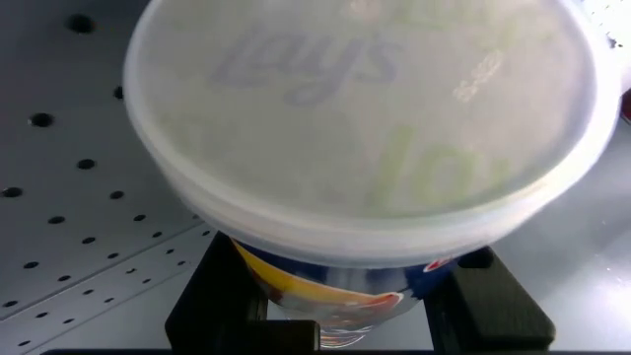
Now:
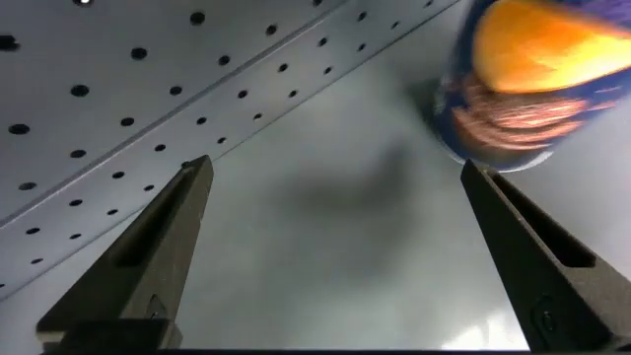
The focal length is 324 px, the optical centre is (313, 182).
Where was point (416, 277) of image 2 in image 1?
out of view
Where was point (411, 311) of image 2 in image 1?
out of view
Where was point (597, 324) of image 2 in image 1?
on the gripper
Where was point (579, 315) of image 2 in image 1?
on the gripper
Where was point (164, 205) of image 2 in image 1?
on the gripper
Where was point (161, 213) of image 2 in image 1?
on the gripper
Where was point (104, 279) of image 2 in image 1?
on the gripper
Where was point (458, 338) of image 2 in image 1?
out of view
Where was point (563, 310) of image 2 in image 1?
on the gripper
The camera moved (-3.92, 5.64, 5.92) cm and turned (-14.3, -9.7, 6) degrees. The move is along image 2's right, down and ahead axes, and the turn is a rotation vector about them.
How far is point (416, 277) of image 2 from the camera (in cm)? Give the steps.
Match in image 1: out of view, so can't triangulate
Depth ≈ 16.8 cm
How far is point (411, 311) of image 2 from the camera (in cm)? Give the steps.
Match in image 1: out of view, so can't triangulate
Depth ≈ 16.3 cm
